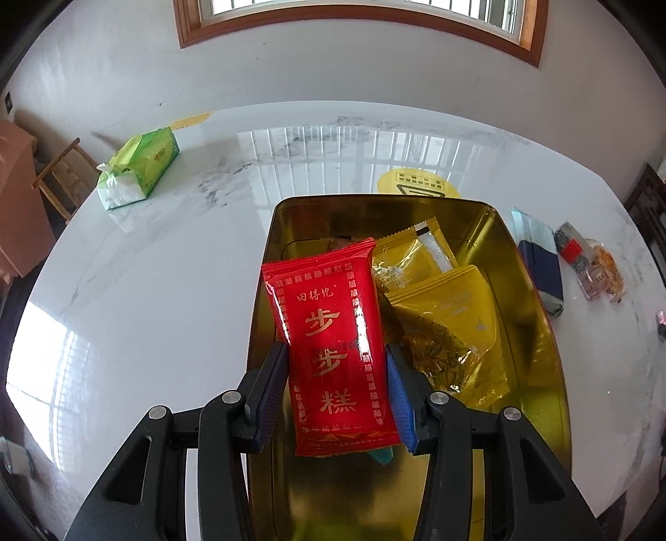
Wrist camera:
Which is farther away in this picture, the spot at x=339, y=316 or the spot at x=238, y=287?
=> The spot at x=238, y=287 sits farther back.
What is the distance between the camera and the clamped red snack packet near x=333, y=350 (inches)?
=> Somewhere near 4.4 in.
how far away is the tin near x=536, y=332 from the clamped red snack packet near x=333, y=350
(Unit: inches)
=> Estimated: 5.3 in.
